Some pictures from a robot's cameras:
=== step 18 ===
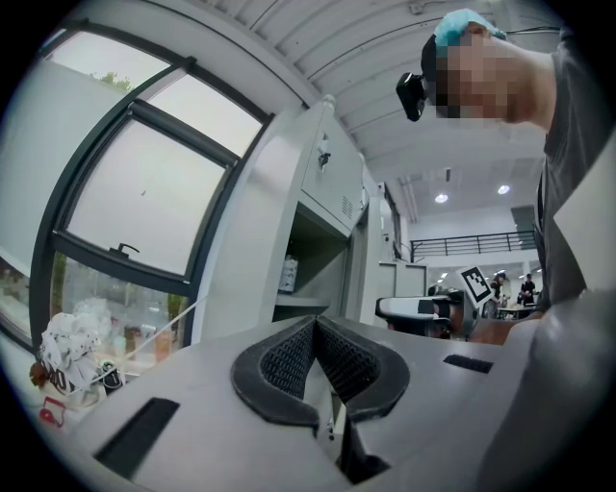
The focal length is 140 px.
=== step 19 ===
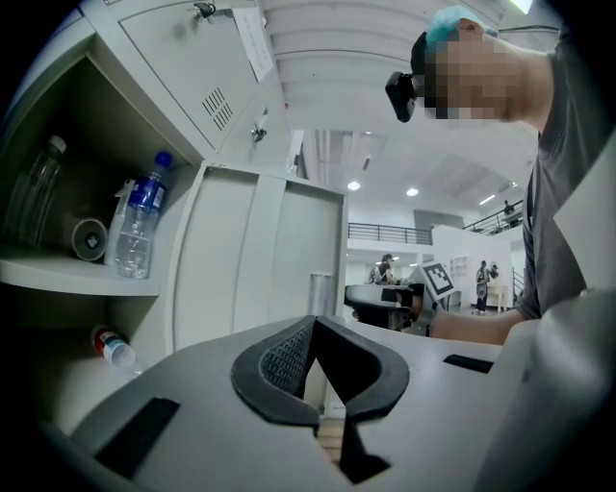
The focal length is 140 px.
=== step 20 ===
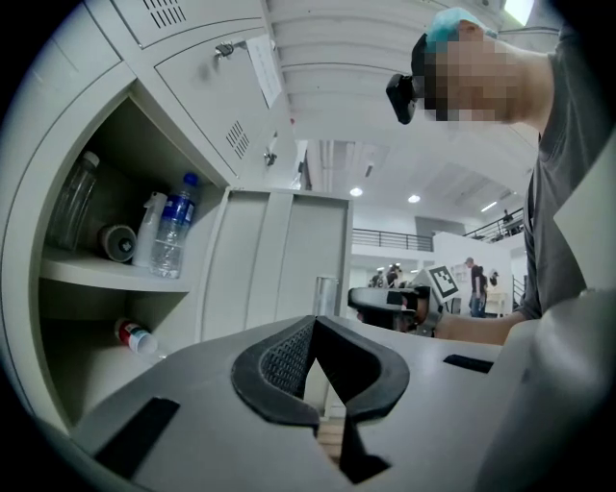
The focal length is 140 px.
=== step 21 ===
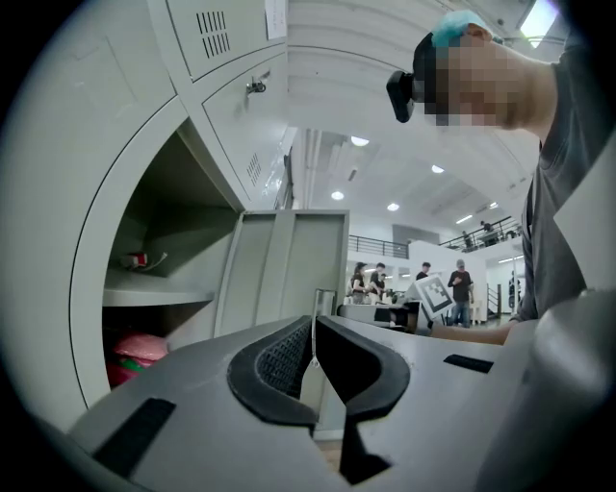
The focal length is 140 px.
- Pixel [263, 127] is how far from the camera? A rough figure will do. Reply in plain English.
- Somewhere near 12 in.
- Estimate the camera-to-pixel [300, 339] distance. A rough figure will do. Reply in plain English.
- That's 4 in.
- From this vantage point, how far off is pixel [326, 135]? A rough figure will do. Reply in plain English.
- Close to 133 in.
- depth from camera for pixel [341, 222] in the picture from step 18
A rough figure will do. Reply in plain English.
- Approximately 17 in.
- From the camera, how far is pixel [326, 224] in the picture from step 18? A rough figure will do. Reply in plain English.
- 16 in, roughly.
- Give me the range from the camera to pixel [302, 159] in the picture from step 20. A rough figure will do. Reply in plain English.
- Close to 97 in.
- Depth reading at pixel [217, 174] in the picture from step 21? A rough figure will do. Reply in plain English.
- Estimated at 8 in.
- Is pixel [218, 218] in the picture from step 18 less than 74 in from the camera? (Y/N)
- Y
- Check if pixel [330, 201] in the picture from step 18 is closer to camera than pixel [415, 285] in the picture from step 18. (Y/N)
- Y
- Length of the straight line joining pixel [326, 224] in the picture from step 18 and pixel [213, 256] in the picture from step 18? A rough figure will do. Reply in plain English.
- approx 25 in
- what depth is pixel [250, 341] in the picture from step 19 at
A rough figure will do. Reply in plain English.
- It's roughly 3 in from the lens.
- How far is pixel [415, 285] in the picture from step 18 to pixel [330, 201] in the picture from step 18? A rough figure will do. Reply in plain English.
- Roughly 22 in in a straight line.
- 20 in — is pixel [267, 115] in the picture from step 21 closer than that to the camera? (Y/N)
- Y
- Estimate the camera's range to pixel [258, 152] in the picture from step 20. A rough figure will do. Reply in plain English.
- Its depth is about 13 in.
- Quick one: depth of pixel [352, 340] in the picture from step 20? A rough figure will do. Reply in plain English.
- 3 in, roughly.
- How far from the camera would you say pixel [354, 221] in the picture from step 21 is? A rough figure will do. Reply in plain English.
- 242 in, roughly.
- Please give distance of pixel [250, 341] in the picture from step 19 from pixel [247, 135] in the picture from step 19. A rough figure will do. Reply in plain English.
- The distance is about 16 in.
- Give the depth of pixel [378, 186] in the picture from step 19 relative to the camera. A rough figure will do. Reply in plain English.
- The depth is 192 in.
